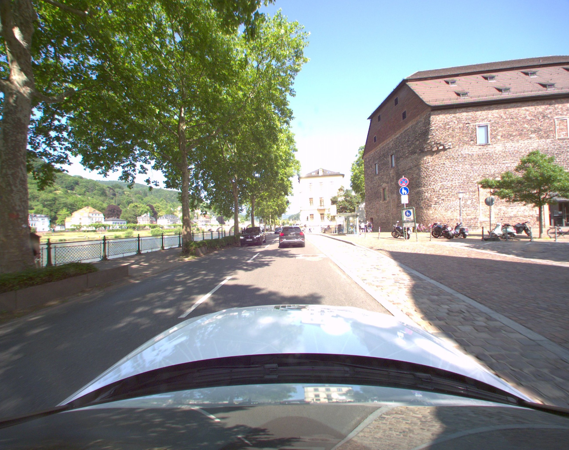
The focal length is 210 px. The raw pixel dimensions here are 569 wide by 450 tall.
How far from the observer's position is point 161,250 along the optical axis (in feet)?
52.6

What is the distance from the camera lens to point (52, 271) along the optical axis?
17.1 ft

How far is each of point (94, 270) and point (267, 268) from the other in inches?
202

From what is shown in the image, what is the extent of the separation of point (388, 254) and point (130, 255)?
14848mm

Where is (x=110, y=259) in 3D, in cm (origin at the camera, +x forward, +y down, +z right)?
(1169, 194, -975)

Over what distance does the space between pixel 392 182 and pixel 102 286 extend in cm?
3435

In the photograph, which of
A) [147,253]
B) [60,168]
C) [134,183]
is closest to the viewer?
[60,168]

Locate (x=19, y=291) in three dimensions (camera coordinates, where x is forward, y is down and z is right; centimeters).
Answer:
(454, 142, -573)

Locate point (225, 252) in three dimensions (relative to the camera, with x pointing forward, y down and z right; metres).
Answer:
(14.86, 1.95, -4.42)

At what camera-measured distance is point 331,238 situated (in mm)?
21407

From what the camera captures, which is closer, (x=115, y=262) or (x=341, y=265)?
(x=341, y=265)

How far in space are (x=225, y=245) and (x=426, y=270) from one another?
611 inches

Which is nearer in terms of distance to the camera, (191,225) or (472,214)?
(191,225)

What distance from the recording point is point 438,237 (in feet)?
53.9

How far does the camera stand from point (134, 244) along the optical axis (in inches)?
529

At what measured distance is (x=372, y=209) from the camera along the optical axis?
3842 cm

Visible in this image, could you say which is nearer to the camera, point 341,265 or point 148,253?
point 341,265

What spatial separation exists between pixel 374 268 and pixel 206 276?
217 inches

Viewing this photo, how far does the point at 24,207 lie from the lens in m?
5.25

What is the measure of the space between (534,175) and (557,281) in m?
15.1

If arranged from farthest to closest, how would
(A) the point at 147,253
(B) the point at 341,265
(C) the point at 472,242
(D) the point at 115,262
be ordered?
(A) the point at 147,253 > (C) the point at 472,242 > (D) the point at 115,262 > (B) the point at 341,265

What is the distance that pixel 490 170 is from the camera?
2345 cm

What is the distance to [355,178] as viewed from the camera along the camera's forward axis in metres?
60.2
